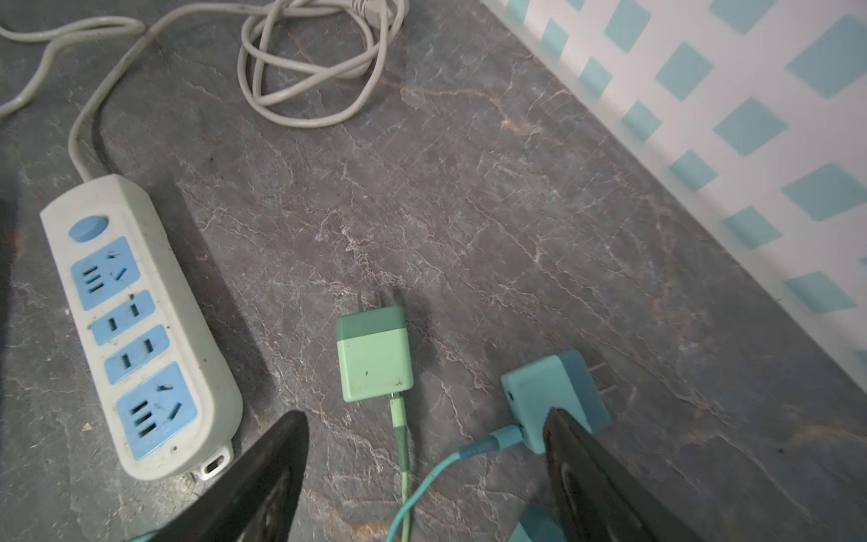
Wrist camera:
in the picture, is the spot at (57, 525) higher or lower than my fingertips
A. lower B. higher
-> A.
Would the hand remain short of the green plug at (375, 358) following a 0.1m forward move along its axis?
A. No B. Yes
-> A.
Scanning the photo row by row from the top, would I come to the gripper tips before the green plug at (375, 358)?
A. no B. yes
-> A.
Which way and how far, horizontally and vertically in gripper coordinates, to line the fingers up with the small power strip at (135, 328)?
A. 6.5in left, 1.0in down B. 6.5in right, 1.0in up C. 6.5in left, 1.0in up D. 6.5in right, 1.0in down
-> A.
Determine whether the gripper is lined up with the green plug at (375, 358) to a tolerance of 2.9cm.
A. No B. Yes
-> A.
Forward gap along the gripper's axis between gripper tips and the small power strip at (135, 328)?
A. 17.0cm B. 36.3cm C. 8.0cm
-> C.
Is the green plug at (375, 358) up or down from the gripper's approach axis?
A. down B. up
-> A.
